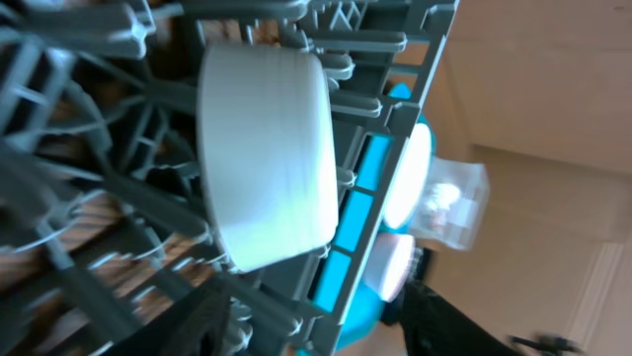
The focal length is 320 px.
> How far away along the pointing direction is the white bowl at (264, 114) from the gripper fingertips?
4.9cm
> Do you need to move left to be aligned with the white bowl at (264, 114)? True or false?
true
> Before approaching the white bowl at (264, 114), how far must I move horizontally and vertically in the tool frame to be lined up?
left 1.9cm, up 4.1cm
